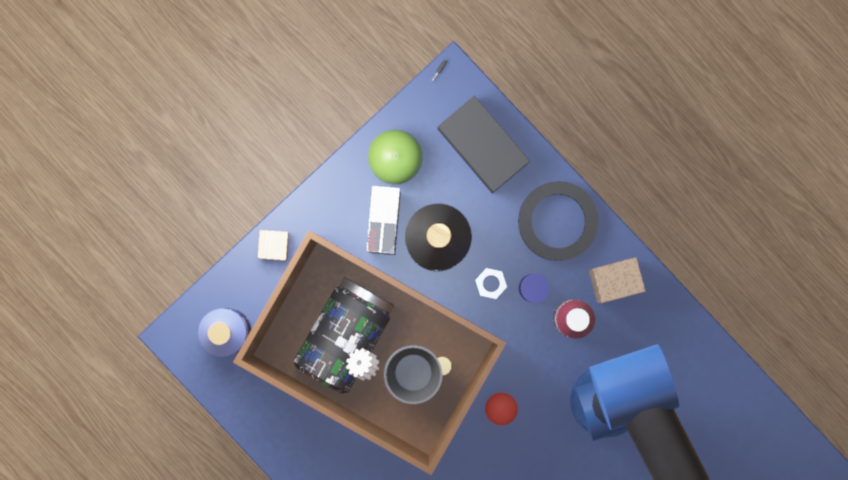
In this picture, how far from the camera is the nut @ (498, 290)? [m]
3.26 m
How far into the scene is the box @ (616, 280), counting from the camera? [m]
3.18 m
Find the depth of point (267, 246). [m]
3.24 m
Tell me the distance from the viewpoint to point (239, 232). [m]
3.89 m
